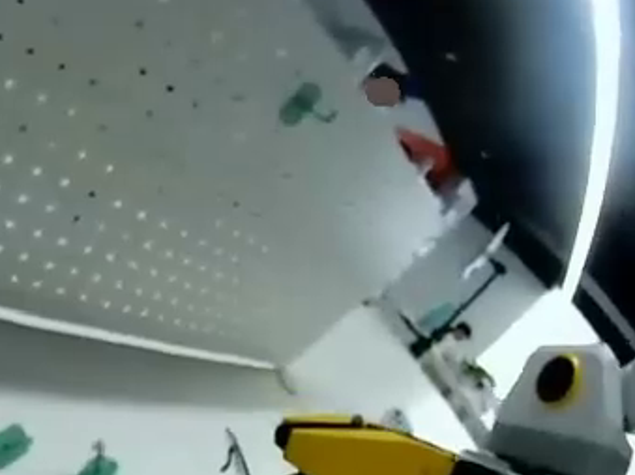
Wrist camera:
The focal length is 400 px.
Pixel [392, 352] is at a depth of 161.8 cm.
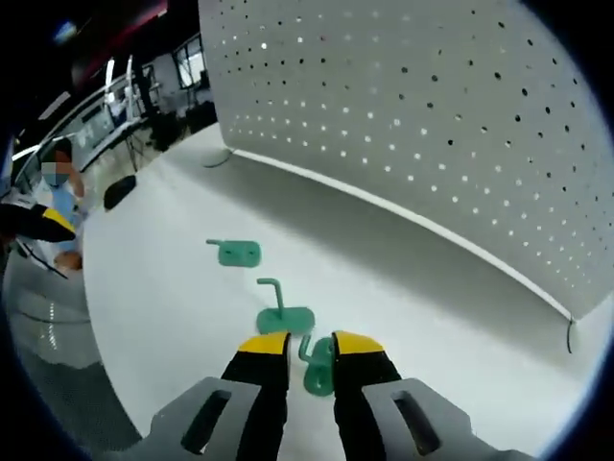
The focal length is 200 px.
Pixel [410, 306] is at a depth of 15.1 cm.
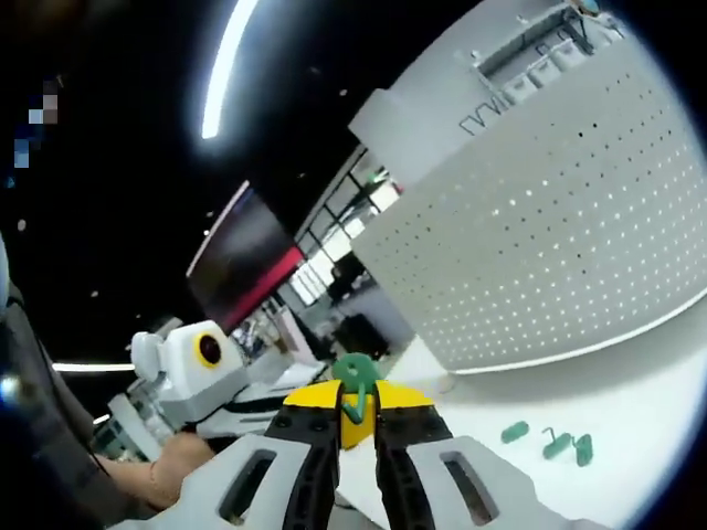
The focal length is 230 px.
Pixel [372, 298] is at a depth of 268.7 cm.
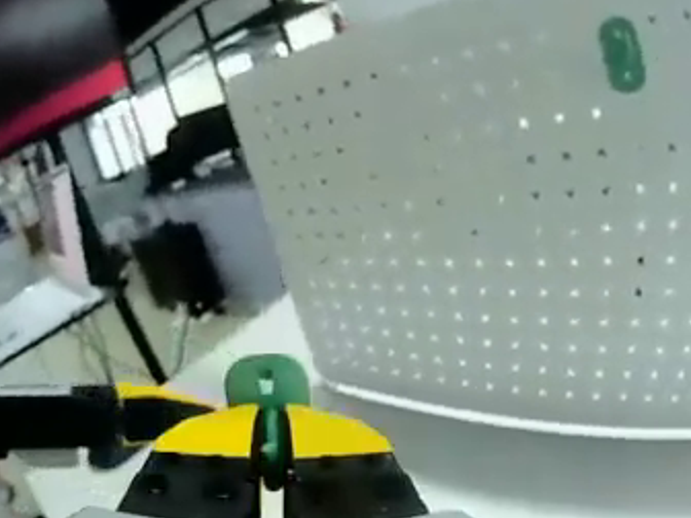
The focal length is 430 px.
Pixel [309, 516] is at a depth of 6.5 cm.
